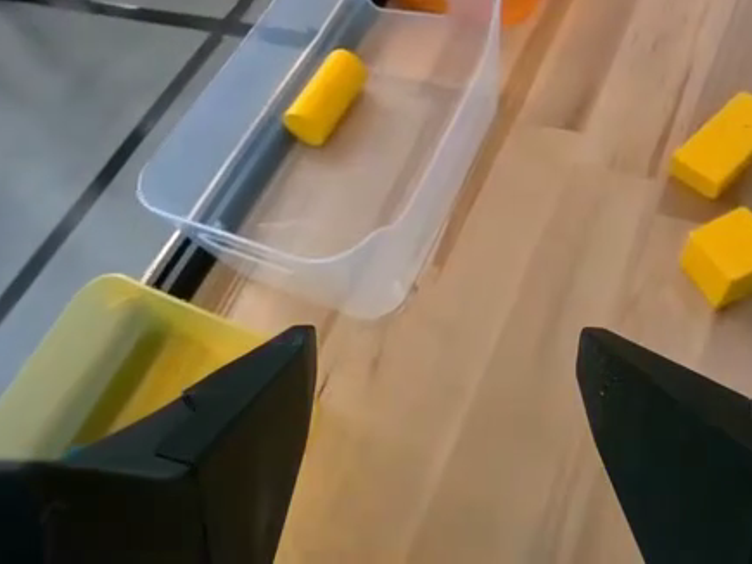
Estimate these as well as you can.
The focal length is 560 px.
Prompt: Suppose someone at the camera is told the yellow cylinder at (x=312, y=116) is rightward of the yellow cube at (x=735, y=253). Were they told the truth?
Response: no

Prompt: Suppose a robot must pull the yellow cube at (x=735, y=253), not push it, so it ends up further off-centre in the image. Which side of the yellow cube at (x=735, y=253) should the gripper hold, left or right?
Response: right

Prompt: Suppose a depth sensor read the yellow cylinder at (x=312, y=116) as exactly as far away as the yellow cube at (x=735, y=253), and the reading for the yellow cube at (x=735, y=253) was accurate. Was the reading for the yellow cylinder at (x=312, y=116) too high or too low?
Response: too low

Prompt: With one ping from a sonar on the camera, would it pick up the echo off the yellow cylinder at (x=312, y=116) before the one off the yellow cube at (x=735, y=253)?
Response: no

